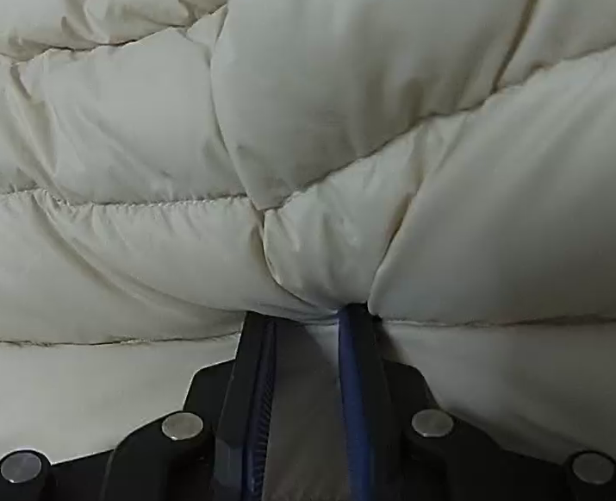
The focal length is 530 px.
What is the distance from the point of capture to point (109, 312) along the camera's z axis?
0.123 metres

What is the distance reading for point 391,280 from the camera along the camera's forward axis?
100 mm

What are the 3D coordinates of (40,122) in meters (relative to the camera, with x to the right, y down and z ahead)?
(-0.065, -0.030, 0.115)

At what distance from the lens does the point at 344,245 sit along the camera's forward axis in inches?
3.92

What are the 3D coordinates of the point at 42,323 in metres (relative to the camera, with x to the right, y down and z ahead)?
(-0.069, 0.021, 0.127)

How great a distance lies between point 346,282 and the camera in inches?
4.12

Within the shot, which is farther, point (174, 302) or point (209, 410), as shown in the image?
point (174, 302)

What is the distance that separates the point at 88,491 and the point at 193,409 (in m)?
0.024

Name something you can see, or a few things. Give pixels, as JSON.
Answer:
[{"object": "jacket", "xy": [580, 35]}]

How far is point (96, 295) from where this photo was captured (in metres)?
0.123

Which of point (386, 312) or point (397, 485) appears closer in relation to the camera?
point (397, 485)

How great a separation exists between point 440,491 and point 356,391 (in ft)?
0.081

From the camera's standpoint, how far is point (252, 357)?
9.9 cm

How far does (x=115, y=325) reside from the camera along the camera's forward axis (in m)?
0.124

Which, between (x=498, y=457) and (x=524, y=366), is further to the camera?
(x=524, y=366)

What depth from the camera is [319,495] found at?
0.107 metres
